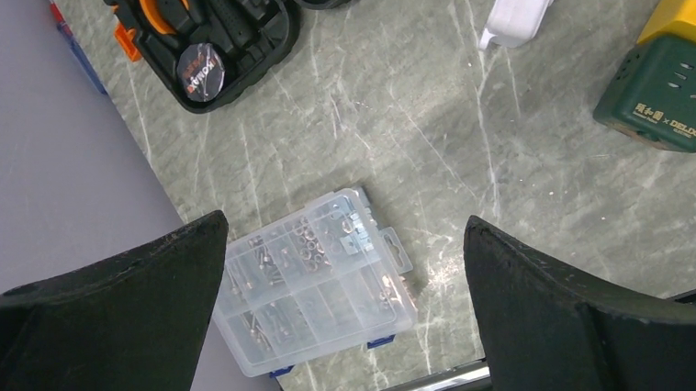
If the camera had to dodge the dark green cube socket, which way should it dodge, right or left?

Left.

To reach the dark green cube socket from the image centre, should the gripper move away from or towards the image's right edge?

Towards.

